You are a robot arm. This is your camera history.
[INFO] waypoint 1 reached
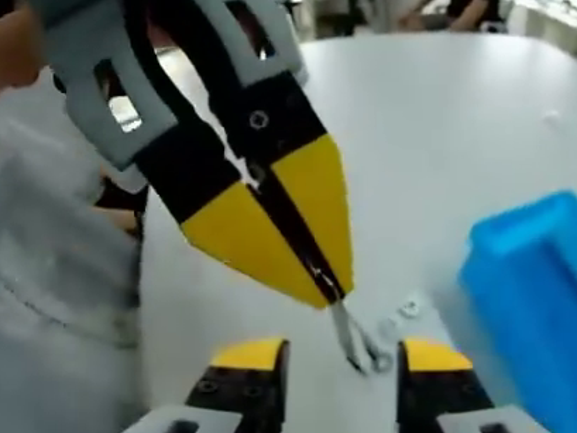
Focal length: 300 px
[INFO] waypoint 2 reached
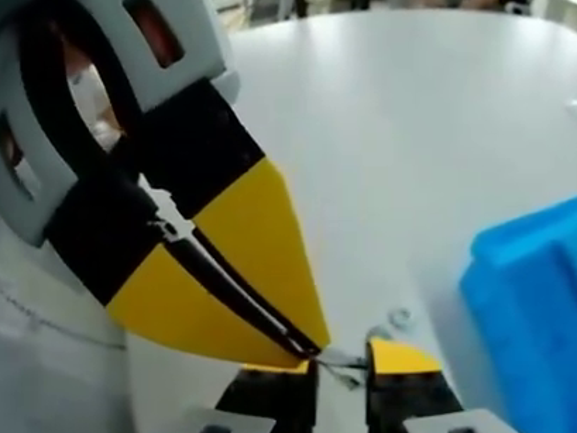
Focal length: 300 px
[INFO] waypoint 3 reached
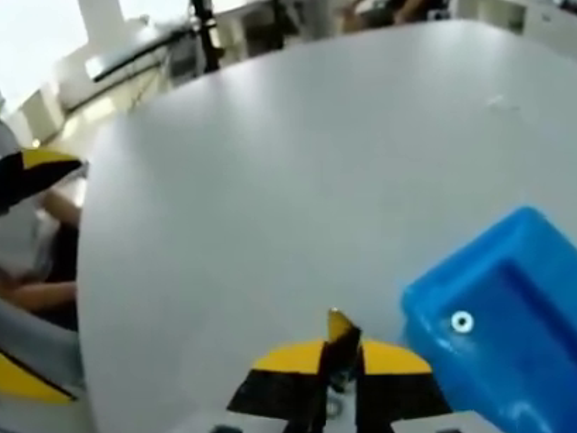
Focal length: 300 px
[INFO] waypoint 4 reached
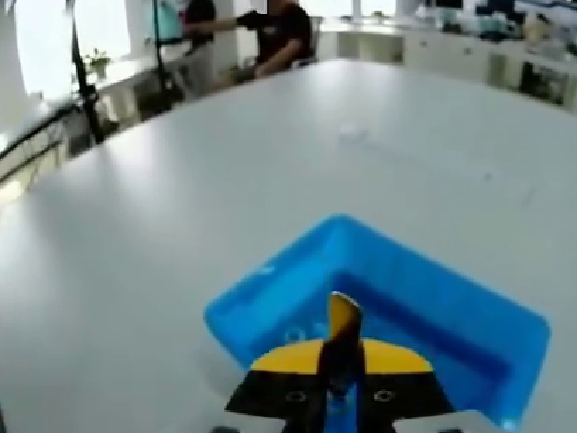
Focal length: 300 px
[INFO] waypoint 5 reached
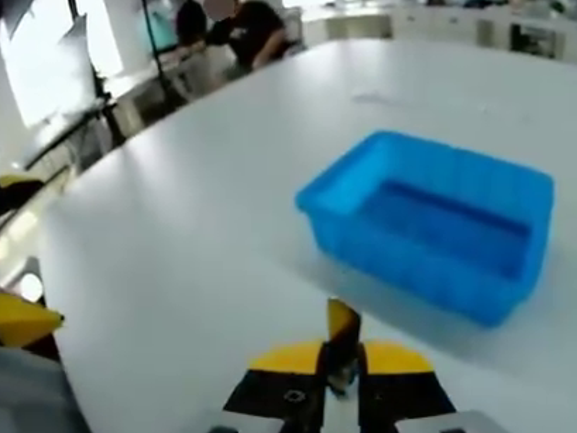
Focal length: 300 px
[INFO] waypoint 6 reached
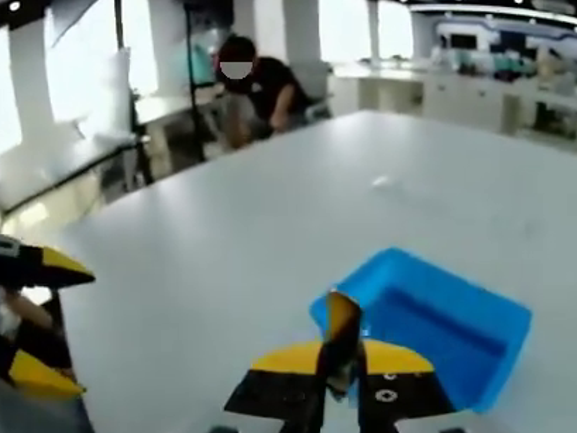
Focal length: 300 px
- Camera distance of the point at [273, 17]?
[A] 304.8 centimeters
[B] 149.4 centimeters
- [A]
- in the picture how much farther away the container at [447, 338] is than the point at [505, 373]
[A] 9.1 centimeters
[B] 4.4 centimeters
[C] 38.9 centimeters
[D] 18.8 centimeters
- [A]
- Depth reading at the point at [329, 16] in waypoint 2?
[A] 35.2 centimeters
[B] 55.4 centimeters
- [B]
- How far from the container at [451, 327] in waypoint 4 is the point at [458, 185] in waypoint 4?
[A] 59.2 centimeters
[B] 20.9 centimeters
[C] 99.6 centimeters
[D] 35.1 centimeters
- [B]
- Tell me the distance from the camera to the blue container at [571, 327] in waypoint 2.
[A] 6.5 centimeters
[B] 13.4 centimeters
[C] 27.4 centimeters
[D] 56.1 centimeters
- [B]
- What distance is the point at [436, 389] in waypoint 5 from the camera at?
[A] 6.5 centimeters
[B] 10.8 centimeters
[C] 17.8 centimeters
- [A]
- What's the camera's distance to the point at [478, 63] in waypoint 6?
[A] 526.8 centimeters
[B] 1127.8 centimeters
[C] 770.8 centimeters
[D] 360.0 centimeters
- [D]
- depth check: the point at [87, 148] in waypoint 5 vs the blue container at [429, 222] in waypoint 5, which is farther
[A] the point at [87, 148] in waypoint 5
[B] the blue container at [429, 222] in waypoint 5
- [A]
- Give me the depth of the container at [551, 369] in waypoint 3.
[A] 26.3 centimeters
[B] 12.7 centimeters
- [B]
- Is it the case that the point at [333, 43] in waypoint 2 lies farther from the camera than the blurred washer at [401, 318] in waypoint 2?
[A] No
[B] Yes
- [B]
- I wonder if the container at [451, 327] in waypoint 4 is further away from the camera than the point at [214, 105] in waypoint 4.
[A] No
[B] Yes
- [A]
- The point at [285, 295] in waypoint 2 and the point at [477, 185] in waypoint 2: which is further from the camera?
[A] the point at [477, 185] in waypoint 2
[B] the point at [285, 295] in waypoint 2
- [A]
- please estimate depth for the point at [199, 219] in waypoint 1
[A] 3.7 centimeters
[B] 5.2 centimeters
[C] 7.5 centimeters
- [C]
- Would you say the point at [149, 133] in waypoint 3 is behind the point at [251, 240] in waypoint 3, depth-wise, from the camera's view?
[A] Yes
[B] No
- [A]
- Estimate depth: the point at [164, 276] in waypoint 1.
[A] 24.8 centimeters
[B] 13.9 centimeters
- [A]
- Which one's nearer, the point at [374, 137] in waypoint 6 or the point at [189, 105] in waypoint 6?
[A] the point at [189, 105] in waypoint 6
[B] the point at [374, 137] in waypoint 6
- [B]
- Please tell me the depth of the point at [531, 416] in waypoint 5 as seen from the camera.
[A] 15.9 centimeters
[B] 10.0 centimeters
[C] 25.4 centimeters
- [B]
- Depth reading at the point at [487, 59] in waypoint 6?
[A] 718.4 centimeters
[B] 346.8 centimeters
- [B]
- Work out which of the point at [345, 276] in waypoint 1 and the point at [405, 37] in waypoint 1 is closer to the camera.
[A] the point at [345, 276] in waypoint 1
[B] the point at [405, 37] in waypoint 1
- [A]
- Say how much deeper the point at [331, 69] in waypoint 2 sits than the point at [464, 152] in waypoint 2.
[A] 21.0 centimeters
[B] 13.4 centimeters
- [B]
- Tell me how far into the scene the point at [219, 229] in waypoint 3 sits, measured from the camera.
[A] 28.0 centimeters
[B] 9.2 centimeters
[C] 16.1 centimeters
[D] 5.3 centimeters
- [A]
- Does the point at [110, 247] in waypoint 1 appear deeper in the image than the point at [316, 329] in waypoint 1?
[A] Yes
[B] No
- [A]
